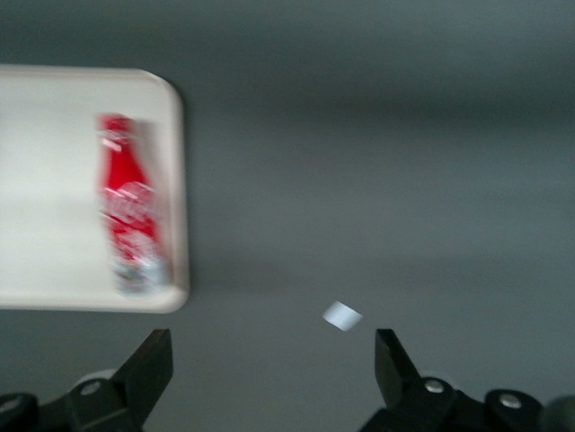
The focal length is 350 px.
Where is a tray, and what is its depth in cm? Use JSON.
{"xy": [54, 180], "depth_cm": 37.3}
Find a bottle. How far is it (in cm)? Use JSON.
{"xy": [131, 216], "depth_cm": 34.4}
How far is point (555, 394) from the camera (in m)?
0.432
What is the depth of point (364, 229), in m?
0.398
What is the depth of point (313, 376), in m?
0.424
